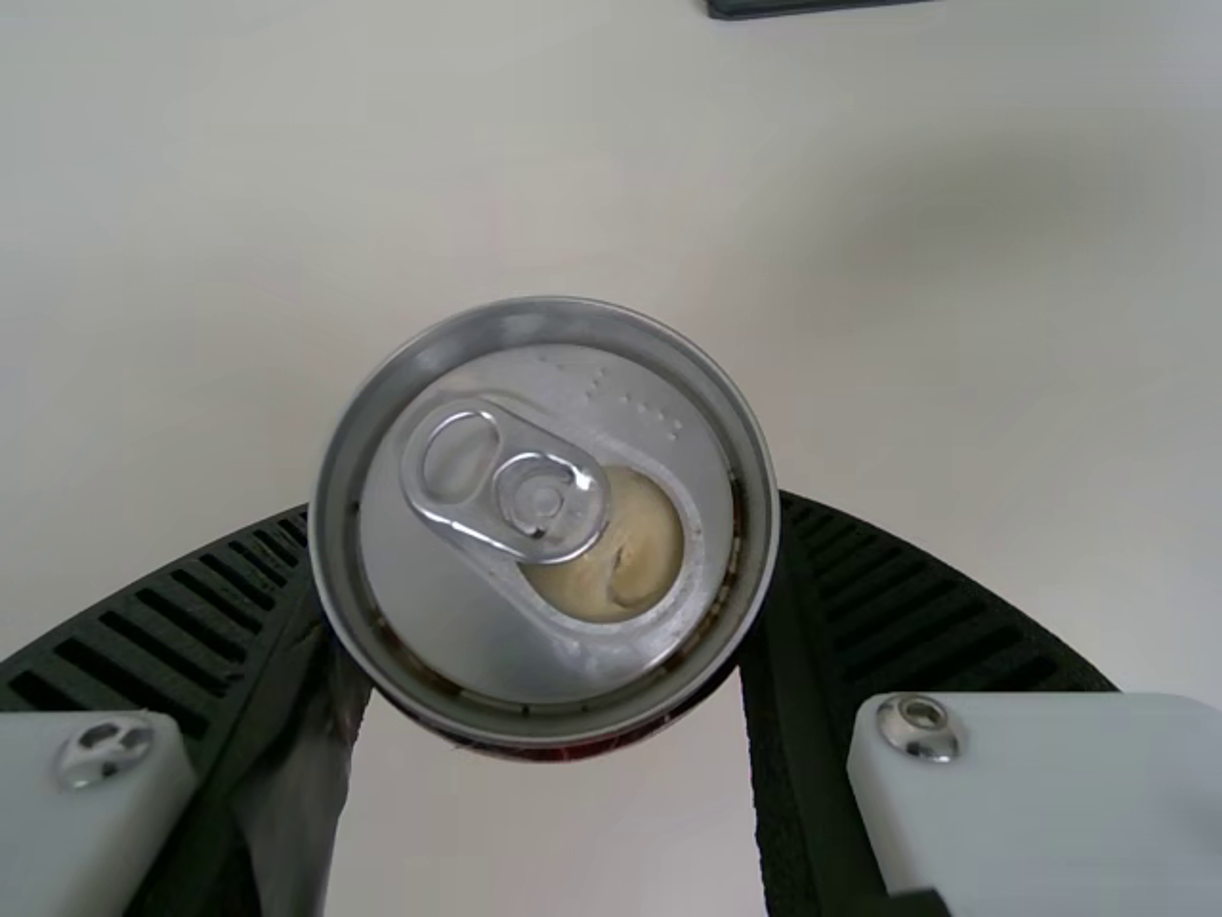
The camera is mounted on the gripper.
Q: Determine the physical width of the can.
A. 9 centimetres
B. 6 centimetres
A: B.
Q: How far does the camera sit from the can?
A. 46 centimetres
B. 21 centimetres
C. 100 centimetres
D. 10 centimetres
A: D.
